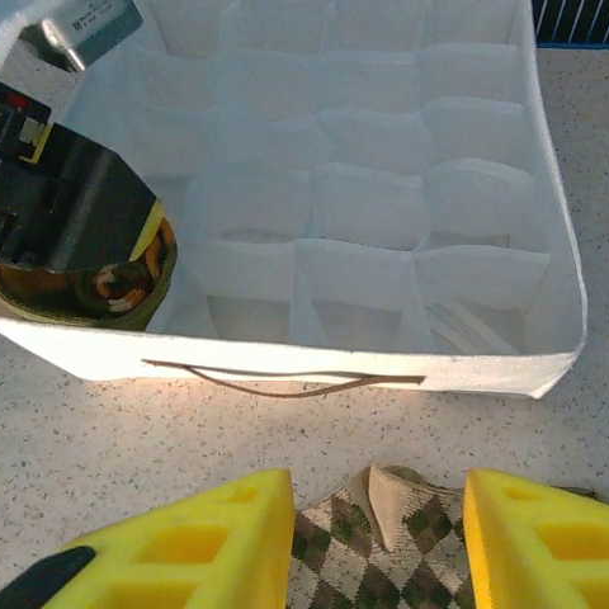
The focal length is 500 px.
1. Which side of the image would the roll at <97, 289> move toward on its way to the brown strap handle at <286, 393>, the left or the right?
right
2. Compared with the brown strap handle at <286, 393>, is the roll at <97, 289> down or up in the picture?
up
